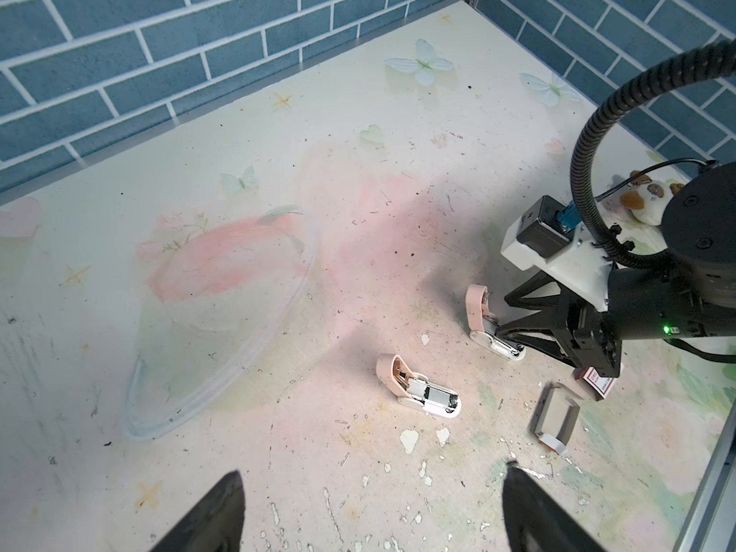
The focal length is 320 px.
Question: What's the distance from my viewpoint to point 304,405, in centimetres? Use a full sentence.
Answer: From where the picture was taken, point 304,405 is about 30.7 cm away.

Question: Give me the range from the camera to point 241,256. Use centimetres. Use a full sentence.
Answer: From the lens, point 241,256 is about 36.6 cm away.

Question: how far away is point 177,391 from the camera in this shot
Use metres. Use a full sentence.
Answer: Relative to the camera, point 177,391 sits at a depth of 0.299 m.

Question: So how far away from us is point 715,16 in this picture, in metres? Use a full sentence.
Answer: Point 715,16 lies at roughly 0.487 m from the camera.

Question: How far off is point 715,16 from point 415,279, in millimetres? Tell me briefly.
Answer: Straight-line distance, point 415,279 to point 715,16: 582 mm.

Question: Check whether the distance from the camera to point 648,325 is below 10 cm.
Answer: nope

